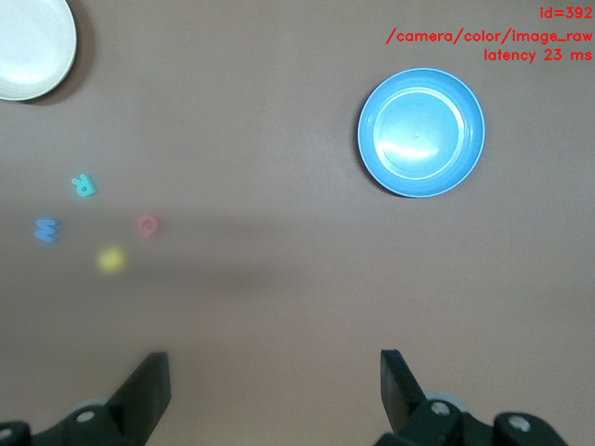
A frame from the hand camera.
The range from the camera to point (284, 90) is 57.1 centimeters.
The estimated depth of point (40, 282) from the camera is 60.7 centimeters.
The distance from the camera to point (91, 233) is 59.8 centimeters.
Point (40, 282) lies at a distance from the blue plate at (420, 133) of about 68.1 centimeters.
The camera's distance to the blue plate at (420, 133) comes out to 57.3 centimeters.
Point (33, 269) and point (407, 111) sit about 67.5 centimeters from each other.
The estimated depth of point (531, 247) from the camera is 59.5 centimeters.
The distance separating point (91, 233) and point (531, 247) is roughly 73.5 centimeters.
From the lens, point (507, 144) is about 57.8 centimeters away.
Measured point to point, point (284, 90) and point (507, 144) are 36.9 centimeters apart.
